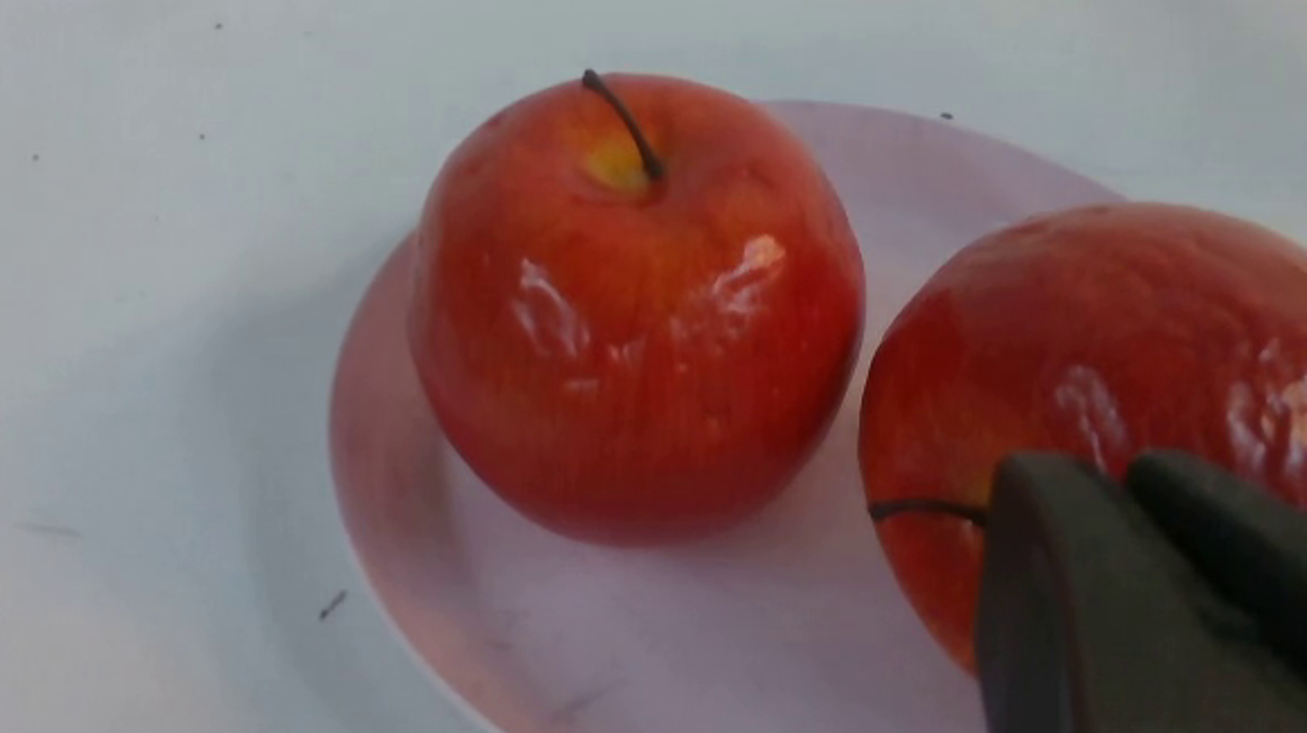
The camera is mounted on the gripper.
narrower than 10 centimeters, the apple located at (x=635, y=297)?

yep

The apple located at (x=635, y=297) is how far from the camera? Round it.

21 centimeters

The pink plate is how far from the camera? Round it.

23 centimeters

